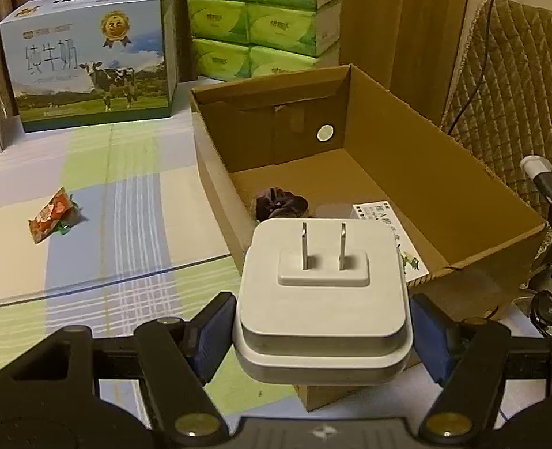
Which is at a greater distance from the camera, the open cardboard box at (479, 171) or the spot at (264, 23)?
Comparing the open cardboard box at (479, 171) with the spot at (264, 23), the object at greater depth is the spot at (264, 23).
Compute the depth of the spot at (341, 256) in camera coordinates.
From the lens, the spot at (341, 256) is about 5 inches away.
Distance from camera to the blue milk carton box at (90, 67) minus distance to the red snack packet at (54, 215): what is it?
Measured from the camera, the blue milk carton box at (90, 67) sits behind the red snack packet at (54, 215) by 5 inches.
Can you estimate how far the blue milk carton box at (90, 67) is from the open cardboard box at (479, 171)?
Taking depth into account, the open cardboard box at (479, 171) and the blue milk carton box at (90, 67) are 22 inches apart.
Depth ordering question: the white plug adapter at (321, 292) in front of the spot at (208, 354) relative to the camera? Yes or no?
No.
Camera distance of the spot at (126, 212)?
The depth of the spot at (126, 212) is 20 inches.
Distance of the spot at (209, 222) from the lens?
The camera depth at the spot at (209, 222) is 19 inches.
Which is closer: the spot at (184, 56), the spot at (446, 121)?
In this photo, of the spot at (184, 56) and the spot at (446, 121), the one closer to the camera is the spot at (184, 56).
